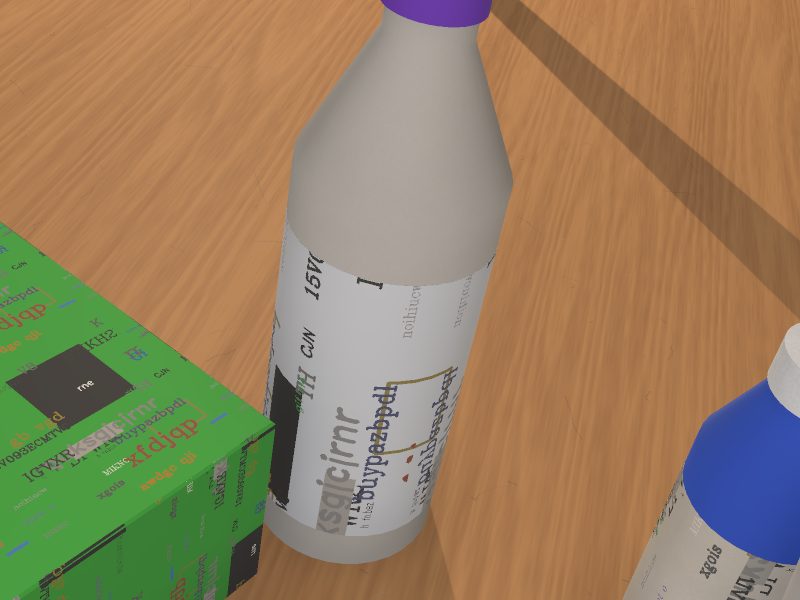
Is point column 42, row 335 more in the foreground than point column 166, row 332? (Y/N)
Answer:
Y
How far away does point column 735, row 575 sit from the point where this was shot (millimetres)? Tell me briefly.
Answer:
Close to 318 mm.
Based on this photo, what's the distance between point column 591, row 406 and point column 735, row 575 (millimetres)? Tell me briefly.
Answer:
Around 161 mm, point to point.
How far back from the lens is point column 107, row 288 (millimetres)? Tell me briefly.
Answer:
About 485 mm.
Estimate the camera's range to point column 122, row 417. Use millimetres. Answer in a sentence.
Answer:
Point column 122, row 417 sits about 326 mm away.
